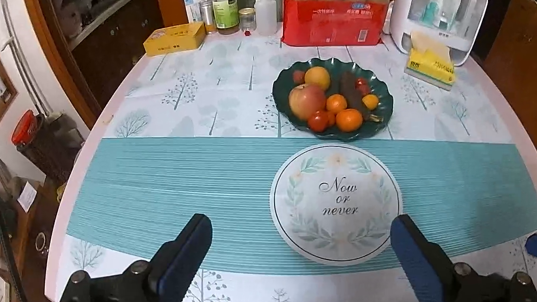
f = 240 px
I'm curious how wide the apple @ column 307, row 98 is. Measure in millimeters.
64 mm
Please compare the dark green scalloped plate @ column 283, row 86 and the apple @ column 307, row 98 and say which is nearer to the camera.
the apple
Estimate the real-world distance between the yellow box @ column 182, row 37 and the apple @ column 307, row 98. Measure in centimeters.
45.6 cm
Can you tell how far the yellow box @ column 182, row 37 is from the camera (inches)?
23.0 in
